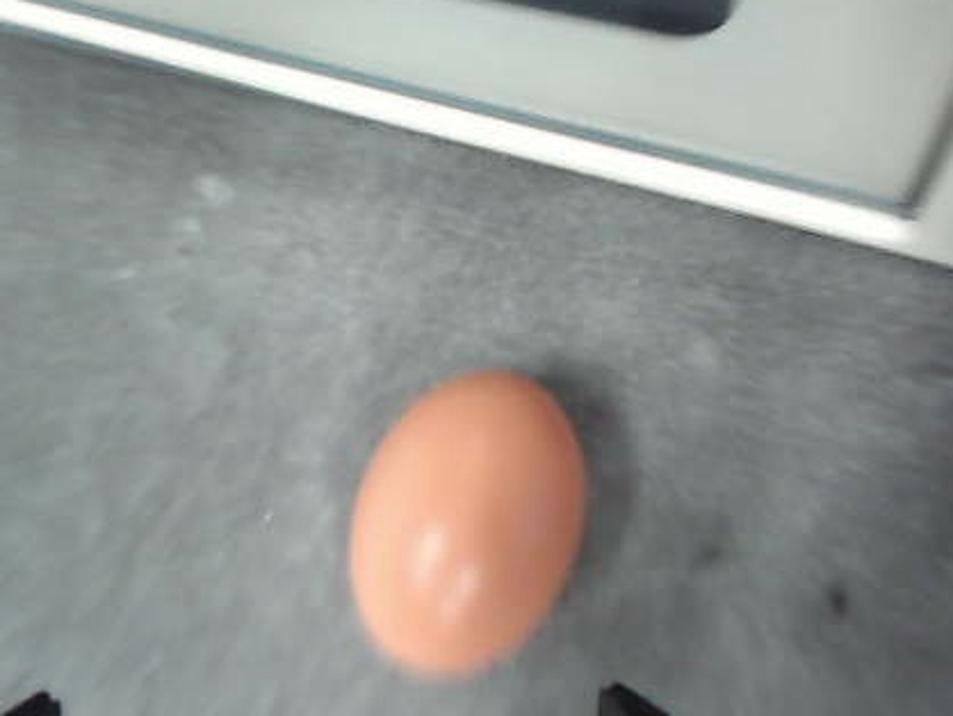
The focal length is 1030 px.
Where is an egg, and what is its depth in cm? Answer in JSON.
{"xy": [475, 489], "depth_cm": 18.6}
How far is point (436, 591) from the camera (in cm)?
18.6
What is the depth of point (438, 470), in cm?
18.9
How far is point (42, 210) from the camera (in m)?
0.274
